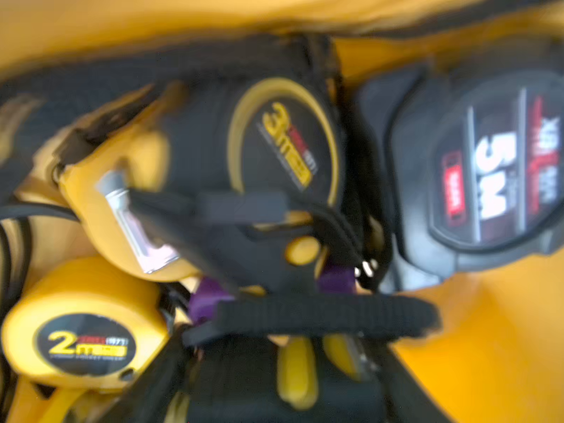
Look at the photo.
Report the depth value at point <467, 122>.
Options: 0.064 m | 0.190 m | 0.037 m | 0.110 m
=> 0.064 m
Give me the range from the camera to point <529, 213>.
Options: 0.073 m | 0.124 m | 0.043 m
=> 0.073 m
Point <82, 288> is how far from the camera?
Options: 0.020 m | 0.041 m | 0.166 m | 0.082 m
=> 0.082 m
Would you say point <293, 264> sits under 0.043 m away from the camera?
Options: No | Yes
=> No
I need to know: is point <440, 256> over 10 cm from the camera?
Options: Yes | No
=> No
